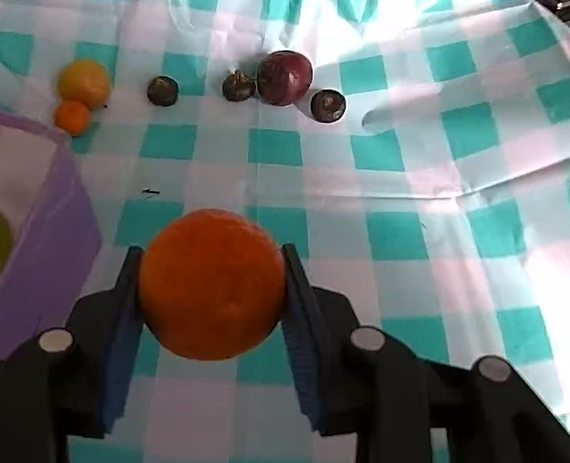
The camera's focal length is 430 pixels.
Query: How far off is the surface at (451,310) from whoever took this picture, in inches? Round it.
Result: ~14 inches
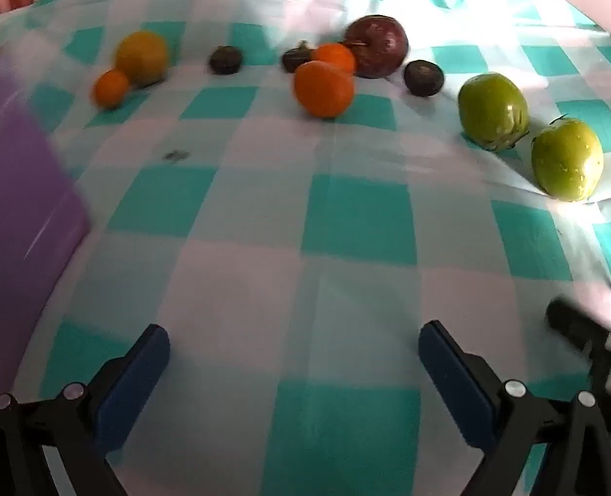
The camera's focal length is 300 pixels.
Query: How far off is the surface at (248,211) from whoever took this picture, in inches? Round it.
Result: ~5 inches
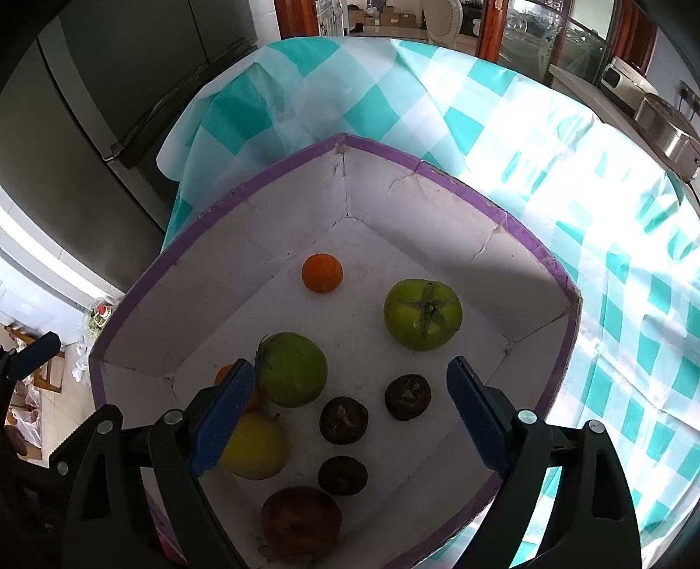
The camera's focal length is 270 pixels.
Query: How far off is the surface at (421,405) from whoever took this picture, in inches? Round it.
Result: ~8 inches
